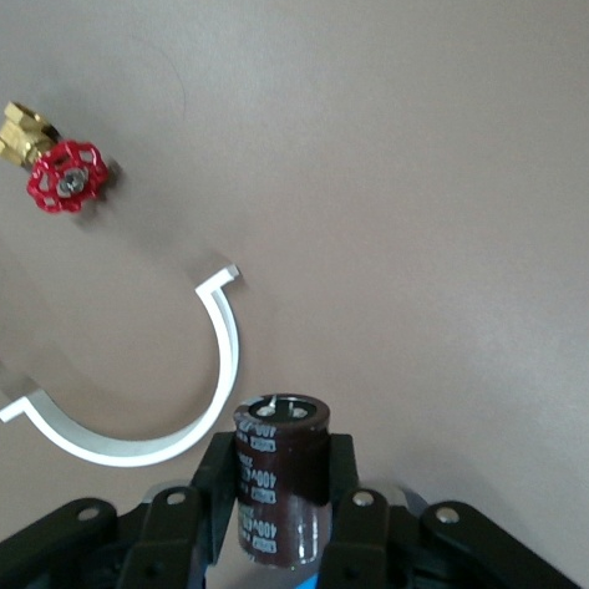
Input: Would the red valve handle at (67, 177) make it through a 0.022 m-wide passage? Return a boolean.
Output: false
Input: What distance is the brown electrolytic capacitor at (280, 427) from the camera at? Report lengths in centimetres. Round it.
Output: The distance from the camera to the brown electrolytic capacitor at (280, 427) is 14 cm.
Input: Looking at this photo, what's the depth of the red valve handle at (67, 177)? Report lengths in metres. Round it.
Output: The red valve handle at (67, 177) lies at roughly 0.30 m from the camera.
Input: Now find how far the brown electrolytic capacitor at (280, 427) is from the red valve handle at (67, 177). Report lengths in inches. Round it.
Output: Measured point to point, the red valve handle at (67, 177) and the brown electrolytic capacitor at (280, 427) are 9 in apart.
